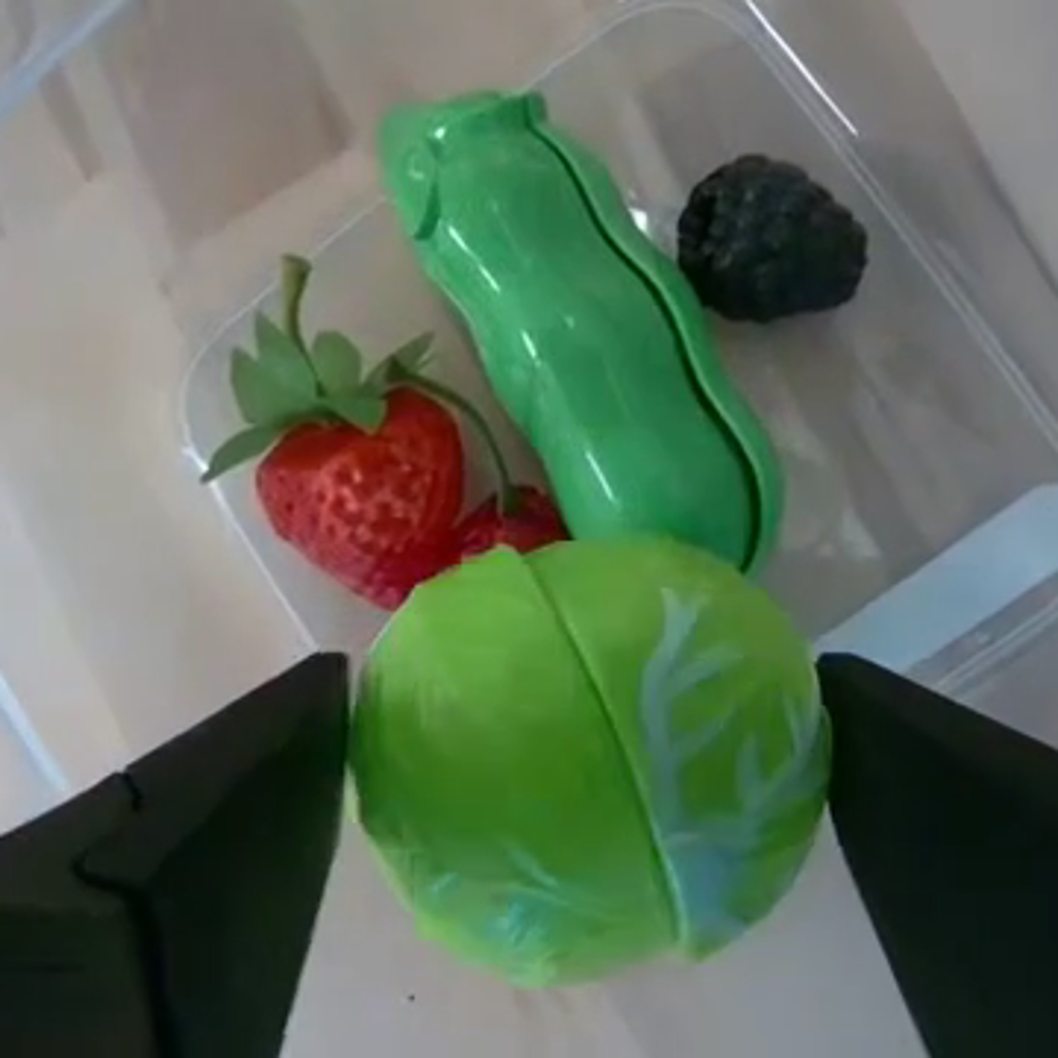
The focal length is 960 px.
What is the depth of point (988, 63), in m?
0.141
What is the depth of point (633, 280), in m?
0.130
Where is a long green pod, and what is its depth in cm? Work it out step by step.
Location: (580, 351)
Endpoints: (493, 384), (682, 277)
Apparent span = sqrt((682 - 493)^2 + (384 - 277)^2) = 217 px
True span ≈ 3.0 cm
Distance = focal length * true span / apparent span = 960 * 3.0 / 217 = 13.3 cm
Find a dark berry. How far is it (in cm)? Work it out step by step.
Location: (771, 239)
Endpoints: (677, 238), (868, 238)
Apparent span = 868 - 677 = 191 px
True span ≈ 2.8 cm
Distance = focal length * true span / apparent span = 960 * 2.8 / 191 = 14.1 cm
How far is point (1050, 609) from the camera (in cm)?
14.1
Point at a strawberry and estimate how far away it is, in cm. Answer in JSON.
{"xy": [354, 483], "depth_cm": 13.5}
